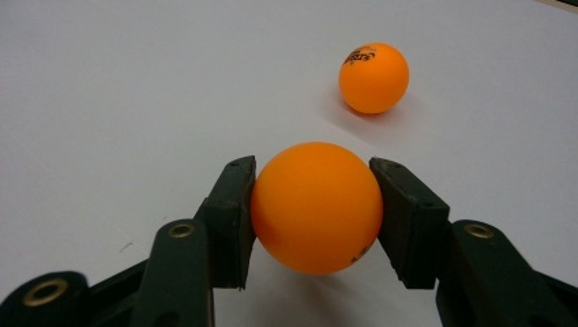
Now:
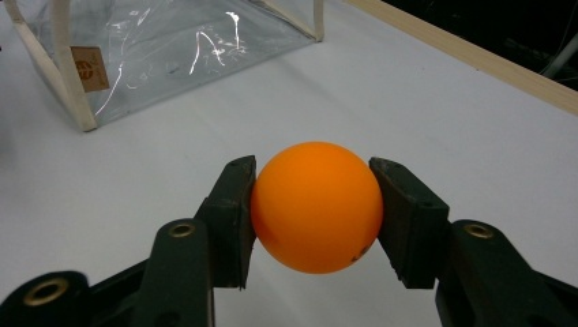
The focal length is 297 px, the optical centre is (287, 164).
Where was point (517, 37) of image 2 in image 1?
out of view
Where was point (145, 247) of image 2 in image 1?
[27, 78]
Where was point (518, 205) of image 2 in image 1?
[355, 19]
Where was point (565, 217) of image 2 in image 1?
[387, 22]
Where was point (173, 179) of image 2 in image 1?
[51, 35]
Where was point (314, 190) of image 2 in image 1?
moved
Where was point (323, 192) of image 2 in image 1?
moved
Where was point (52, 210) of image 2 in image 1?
out of view
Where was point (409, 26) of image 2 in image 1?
out of view
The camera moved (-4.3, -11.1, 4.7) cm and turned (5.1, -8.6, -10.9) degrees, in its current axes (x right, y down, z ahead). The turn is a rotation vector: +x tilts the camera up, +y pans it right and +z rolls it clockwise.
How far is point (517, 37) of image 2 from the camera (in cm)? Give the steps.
In image 1: out of view, so can't triangulate
Estimated depth: about 154.5 cm
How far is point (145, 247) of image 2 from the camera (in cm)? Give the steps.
In image 1: (27, 78)
Lens distortion: small
With the camera's turn undone = (27, 78) rotated by (-5.1, 8.6, 10.9) degrees = (117, 76)
Parallax in y = 76 - 247 = -171 px
Pixels from centre = 76 - 164 = -88 px
Depth = (focal length * move down - pixels from centre * move ahead) / parallax = (297 * (-11.1) - (-88) * 4.7) / (-171) = (-3296.7 - (-413.6)) / (-171) = -2883.1 / (-171) = 16.9 cm
